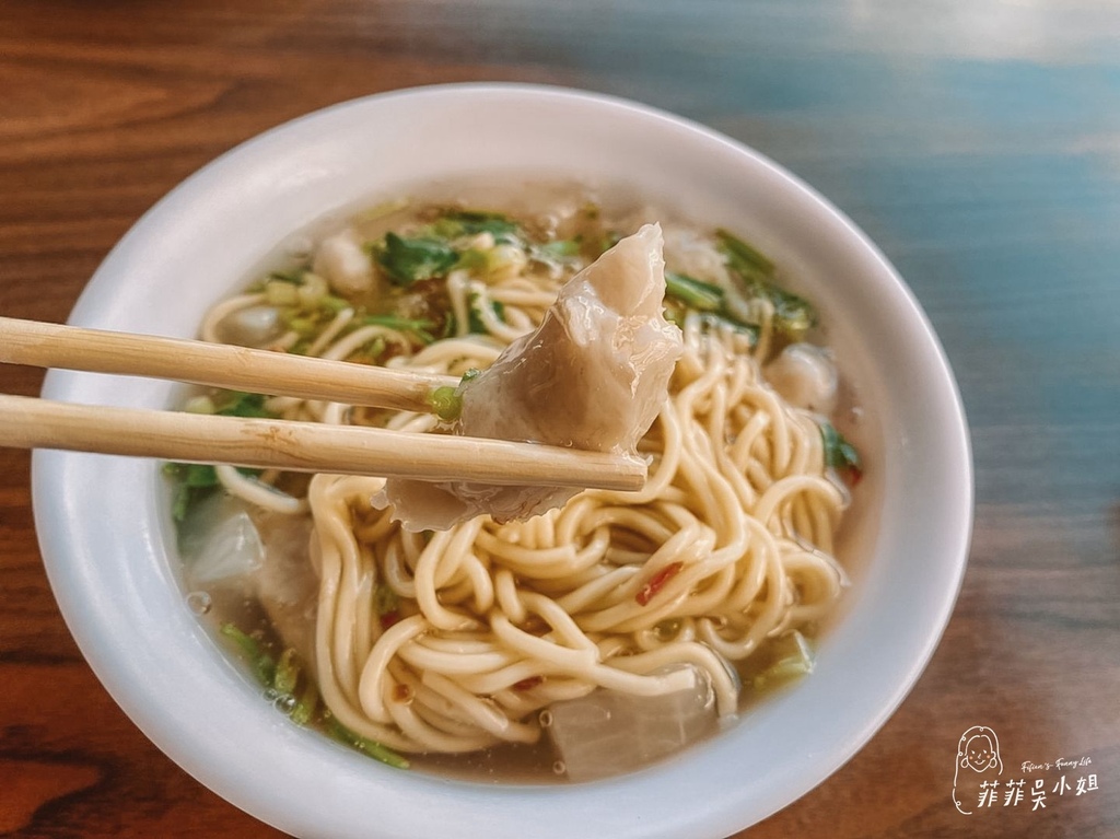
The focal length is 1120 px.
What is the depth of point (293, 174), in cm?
24.6
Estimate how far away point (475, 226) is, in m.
0.265
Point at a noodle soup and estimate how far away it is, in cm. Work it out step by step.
Position in the image: (553, 583)
Opposite edges: (184, 521), (855, 481)
Size in the image = sqrt((855 - 184)^2 + (521 - 481)^2) = 672 px
True size ≈ 13.3 cm
Distance from the camera = focal length * true size / size in the image = 1120 * 13.3 / 672 = 22.2 cm
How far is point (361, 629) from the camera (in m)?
0.210
